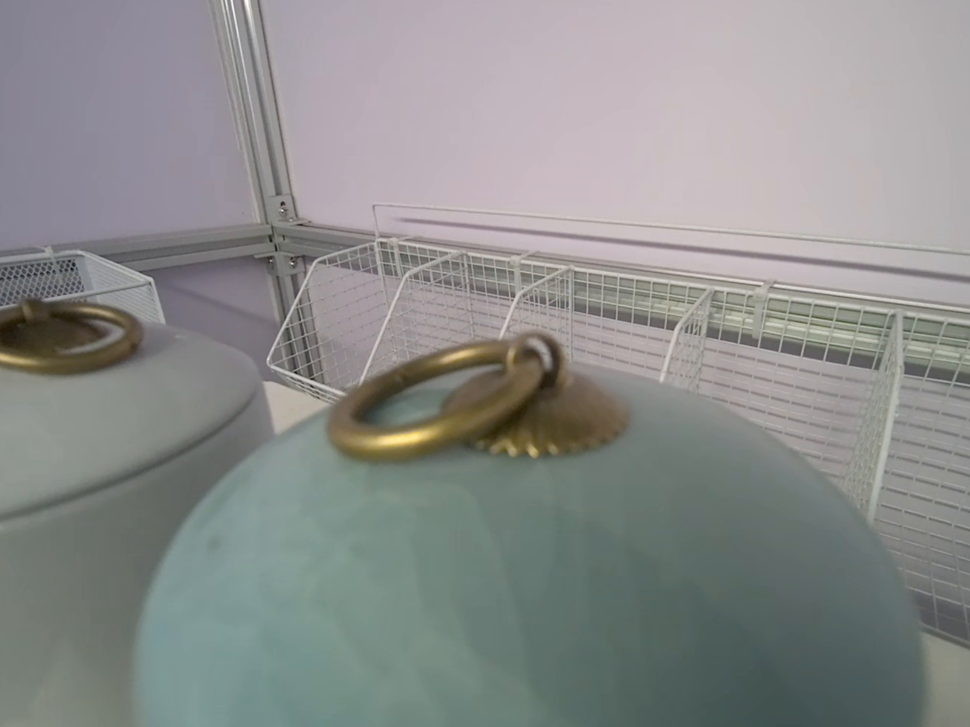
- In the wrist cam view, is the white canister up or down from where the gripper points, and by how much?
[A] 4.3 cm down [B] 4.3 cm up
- B
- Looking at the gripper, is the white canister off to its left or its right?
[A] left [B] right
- A
